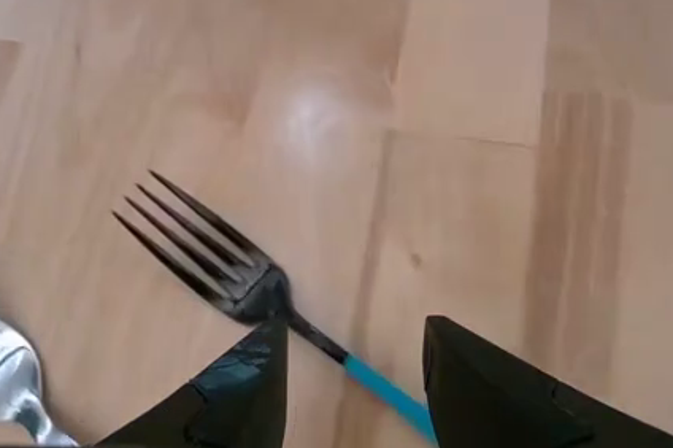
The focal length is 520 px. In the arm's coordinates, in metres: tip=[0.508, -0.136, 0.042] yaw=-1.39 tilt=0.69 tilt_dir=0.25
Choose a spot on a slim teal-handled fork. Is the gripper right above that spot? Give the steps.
Slim teal-handled fork: pixel (253, 297)
Where the gripper would land: (344, 369)
Offset right in the image ≈ -0.026 m
Offset up in the image ≈ 0.022 m
Image right, in the arm's axes = (cos(yaw), sin(yaw)) = (cos(-1.39), sin(-1.39)) = (0.180, -0.984)
Image up, in the arm's axes = (-sin(yaw), cos(yaw)) = (0.984, 0.180)
Move = offset right * image right + offset up * image up = -0.026 * (0.180, -0.984) + 0.022 * (0.984, 0.180) = (0.017, 0.030) m
New position = tip + move = (0.508, -0.136) + (0.017, 0.030) = (0.525, -0.106) m
Length of the move = sqrt(0.017^2 + 0.030^2) = 0.034 m
Lined up (within 0.02 m)? 0.034 >= 0.02, so no
